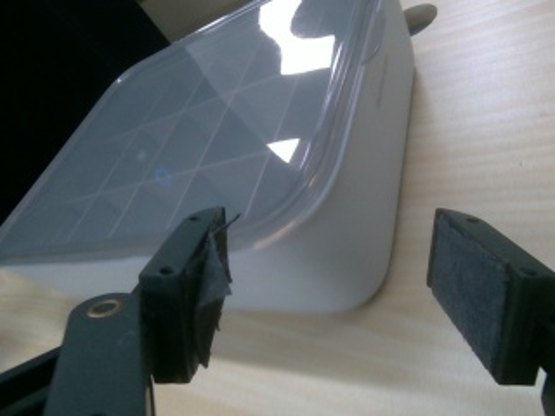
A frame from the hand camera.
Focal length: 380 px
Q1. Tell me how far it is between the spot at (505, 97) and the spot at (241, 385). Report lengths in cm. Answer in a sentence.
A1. The segment joining the spot at (505, 97) and the spot at (241, 385) has a length of 22.9 cm.

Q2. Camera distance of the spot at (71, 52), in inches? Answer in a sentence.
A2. Seen from the camera, the spot at (71, 52) lies at a depth of 57.4 in.

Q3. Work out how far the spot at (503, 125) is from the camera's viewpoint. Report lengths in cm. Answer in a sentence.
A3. Along the camera's viewing axis, the spot at (503, 125) is 21.1 cm out.

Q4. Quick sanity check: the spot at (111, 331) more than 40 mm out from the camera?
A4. yes

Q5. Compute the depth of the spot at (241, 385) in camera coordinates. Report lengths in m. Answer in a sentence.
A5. The range from the camera to the spot at (241, 385) is 0.209 m.

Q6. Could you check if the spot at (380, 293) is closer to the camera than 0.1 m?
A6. no

